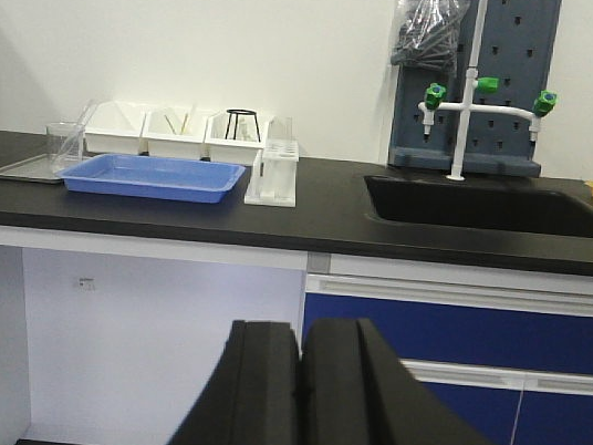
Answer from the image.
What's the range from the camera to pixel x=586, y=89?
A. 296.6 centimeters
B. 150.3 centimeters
B
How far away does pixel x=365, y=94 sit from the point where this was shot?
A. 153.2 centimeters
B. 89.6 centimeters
A
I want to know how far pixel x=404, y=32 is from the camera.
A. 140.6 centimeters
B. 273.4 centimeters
A
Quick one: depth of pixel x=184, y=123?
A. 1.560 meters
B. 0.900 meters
A
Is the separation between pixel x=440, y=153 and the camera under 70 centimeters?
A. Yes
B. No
B
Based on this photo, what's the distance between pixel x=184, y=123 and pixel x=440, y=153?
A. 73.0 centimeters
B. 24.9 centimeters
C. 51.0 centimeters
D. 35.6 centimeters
A
